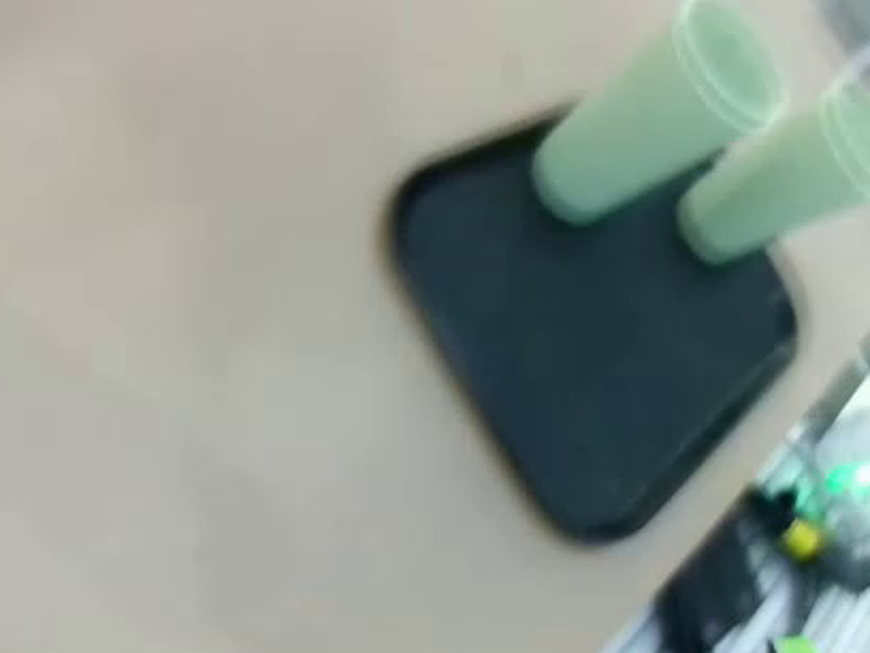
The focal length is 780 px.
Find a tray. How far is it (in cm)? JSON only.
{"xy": [608, 336], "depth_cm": 51.9}
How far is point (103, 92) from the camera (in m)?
0.36
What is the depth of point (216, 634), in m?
0.34
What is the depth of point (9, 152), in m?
0.33
